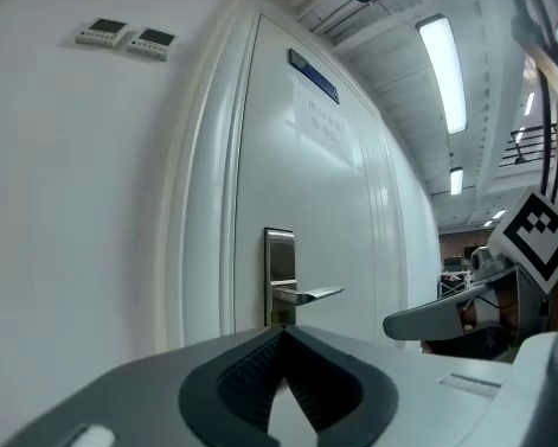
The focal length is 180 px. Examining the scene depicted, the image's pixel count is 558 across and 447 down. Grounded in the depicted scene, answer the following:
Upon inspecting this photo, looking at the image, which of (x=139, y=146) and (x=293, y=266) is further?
(x=293, y=266)

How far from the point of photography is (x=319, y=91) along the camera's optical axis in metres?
0.578

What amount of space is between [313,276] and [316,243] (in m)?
0.079

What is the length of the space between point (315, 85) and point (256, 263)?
66.2cm

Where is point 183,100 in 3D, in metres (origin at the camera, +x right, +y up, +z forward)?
(-0.160, 0.210, 0.254)

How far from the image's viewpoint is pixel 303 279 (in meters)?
0.368

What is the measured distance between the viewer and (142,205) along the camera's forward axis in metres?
0.201

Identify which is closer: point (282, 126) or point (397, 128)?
point (282, 126)

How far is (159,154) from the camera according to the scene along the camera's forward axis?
8.77 inches

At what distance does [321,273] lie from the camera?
0.408 metres

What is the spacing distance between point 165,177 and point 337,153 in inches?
20.13

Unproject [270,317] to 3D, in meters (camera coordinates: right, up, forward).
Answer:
(-0.015, -0.167, 0.293)

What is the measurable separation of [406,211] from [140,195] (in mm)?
1448

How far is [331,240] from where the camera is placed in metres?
0.454

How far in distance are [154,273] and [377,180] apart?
879 mm

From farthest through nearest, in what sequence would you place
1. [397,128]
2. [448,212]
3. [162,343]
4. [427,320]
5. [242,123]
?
[448,212]
[397,128]
[242,123]
[162,343]
[427,320]

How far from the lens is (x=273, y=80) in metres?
0.426

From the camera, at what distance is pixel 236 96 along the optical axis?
333 millimetres

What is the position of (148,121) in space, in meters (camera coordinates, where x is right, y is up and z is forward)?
(-0.192, 0.155, 0.217)

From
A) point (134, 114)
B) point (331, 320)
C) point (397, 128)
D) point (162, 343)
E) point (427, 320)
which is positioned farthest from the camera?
point (397, 128)

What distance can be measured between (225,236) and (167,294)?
0.119 metres

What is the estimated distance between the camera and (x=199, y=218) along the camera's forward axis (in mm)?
244

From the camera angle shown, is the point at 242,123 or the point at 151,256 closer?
the point at 151,256
